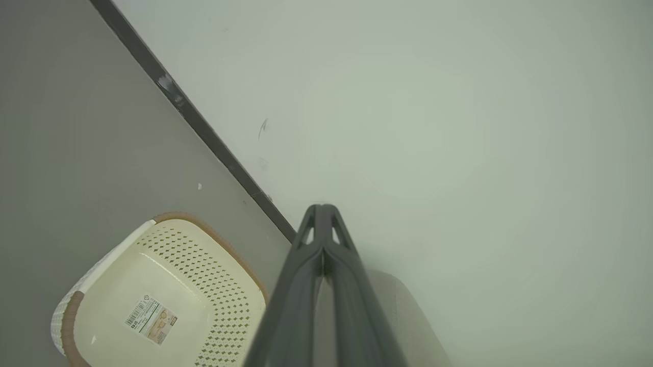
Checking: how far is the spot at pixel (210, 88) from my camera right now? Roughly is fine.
Depth: 22 inches.
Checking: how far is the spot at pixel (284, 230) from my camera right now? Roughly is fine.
Depth: 31 inches.
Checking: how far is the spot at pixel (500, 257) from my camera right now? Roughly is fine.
Depth: 27 inches.
